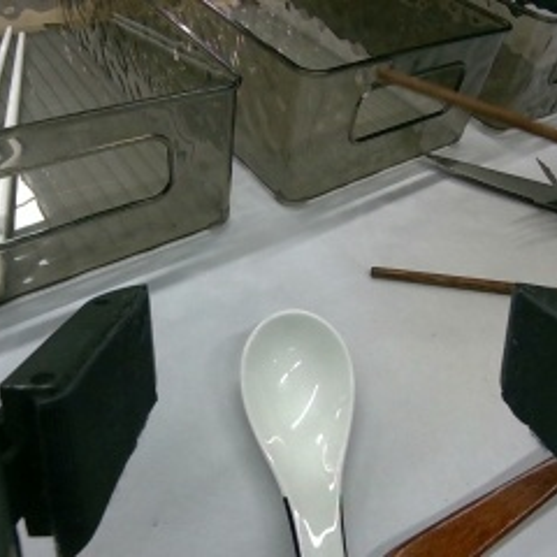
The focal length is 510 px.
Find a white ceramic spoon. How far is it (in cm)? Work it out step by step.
Location: (300, 400)
Edge pixels: (254, 432), (349, 432)
Apparent size = 349 − 254 = 95 px
True size ≈ 3.4 cm
Distance from the camera = focal length × true size ÷ apparent size = 510 × 3.4 ÷ 95 = 18.3 cm
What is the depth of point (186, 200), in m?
0.227
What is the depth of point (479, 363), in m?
0.217
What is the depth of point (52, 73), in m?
0.334
